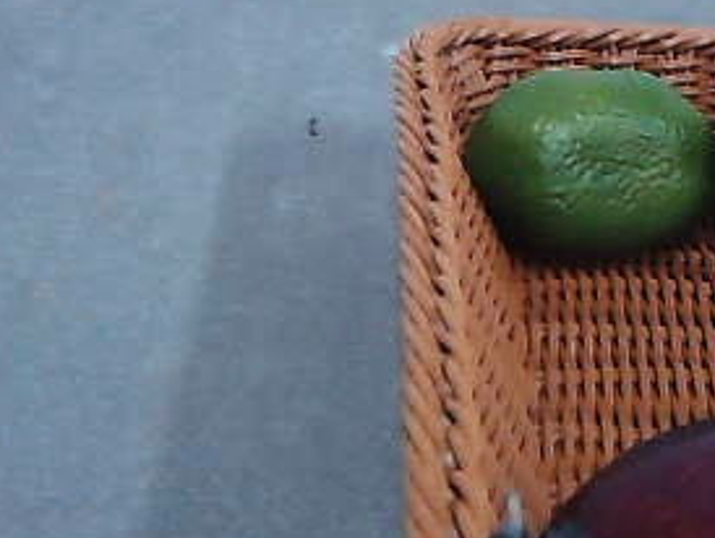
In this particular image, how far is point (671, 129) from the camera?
34.5 centimetres

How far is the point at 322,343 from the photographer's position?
0.354 m

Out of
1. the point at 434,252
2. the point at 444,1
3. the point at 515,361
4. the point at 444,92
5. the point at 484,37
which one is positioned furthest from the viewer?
the point at 444,1

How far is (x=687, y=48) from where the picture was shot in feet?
1.293

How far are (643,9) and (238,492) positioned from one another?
0.394 m

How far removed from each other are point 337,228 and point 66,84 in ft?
0.505

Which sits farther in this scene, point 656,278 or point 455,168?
point 656,278

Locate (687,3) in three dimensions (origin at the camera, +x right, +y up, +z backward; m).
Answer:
(0.173, 0.141, -0.610)

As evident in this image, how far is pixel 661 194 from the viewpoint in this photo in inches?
13.52

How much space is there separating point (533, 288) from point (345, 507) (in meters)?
0.097

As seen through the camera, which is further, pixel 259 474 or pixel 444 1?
pixel 444 1

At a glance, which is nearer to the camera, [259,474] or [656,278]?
[259,474]

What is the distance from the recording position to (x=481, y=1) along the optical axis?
23.67 inches

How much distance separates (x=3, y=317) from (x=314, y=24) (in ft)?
0.820

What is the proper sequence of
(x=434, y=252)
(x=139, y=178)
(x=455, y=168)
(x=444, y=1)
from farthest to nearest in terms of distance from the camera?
(x=444, y=1) → (x=139, y=178) → (x=455, y=168) → (x=434, y=252)

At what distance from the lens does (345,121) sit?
47.9cm

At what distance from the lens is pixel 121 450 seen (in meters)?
0.317

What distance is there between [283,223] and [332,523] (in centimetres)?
14.3

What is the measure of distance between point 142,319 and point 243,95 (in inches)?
6.21

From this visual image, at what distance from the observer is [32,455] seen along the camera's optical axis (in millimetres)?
315

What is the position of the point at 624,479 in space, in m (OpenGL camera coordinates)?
(0.047, -0.038, -0.206)

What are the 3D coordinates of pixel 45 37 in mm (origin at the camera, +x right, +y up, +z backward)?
(-132, 99, -541)

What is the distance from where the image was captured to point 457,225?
0.289 metres
